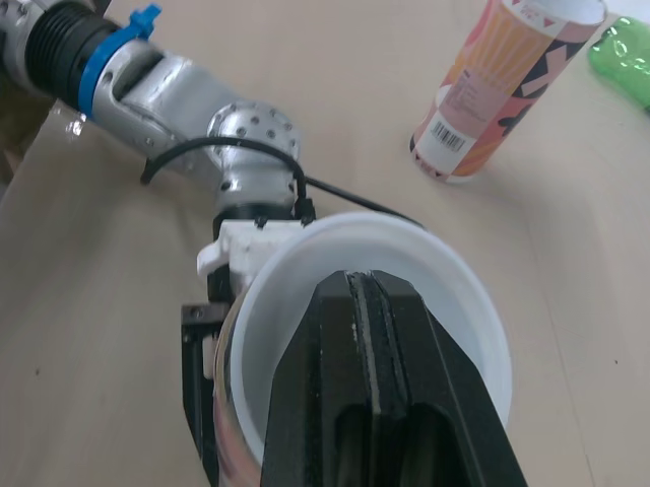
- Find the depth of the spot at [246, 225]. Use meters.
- 0.186 meters
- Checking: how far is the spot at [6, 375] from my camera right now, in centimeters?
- 19.4 centimeters
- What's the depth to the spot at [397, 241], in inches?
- 3.9 inches
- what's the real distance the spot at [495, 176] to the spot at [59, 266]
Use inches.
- 13.1 inches
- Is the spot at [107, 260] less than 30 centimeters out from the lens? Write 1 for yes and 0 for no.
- 1
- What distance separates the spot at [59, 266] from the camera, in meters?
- 0.225 meters
